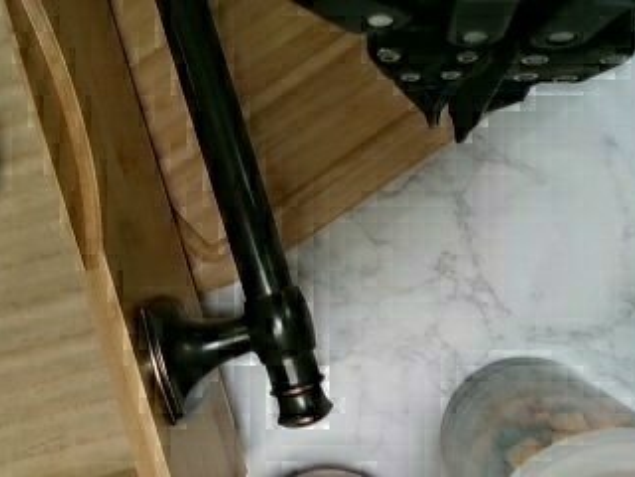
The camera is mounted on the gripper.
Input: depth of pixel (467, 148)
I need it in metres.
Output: About 0.337 meters.
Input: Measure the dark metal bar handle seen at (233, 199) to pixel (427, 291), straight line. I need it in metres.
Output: About 0.134 meters.
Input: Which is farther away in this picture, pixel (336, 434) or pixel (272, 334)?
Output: Pixel (336, 434).
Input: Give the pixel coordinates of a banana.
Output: No banana in view.
